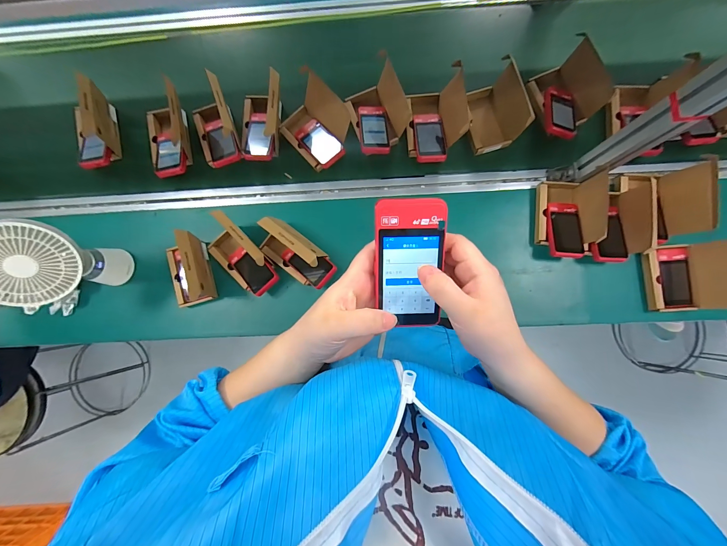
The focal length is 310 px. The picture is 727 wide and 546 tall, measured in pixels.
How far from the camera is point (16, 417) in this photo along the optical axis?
1.097 m

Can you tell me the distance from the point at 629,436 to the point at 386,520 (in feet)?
0.879

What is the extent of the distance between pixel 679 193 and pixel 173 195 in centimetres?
112.4

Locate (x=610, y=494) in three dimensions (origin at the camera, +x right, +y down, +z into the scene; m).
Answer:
(0.169, 0.152, 0.214)

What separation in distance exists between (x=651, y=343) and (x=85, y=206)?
206.0 cm

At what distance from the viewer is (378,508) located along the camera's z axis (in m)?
0.211

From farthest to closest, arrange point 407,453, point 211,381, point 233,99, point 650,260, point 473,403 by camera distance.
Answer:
point 233,99 → point 650,260 → point 211,381 → point 473,403 → point 407,453

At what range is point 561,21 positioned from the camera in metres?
0.839

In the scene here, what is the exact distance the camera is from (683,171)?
0.669 m

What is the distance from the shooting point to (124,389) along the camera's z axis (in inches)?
60.84

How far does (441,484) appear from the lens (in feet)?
0.745

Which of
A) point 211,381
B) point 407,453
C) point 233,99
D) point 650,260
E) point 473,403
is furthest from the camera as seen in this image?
point 233,99

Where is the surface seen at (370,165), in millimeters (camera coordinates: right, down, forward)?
(16, -248, 722)

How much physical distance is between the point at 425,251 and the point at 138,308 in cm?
72.8

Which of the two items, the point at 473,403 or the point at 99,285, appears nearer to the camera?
the point at 473,403

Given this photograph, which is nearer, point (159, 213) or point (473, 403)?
point (473, 403)

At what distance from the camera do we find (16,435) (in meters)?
1.123

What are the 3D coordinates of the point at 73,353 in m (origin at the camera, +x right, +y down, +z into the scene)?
(-1.393, 0.386, 1.506)

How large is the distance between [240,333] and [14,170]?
2.913 ft

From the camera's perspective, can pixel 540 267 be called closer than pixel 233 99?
Yes

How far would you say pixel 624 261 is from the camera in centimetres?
67.5

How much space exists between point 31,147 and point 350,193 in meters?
0.994

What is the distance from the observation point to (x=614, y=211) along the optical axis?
2.308 ft
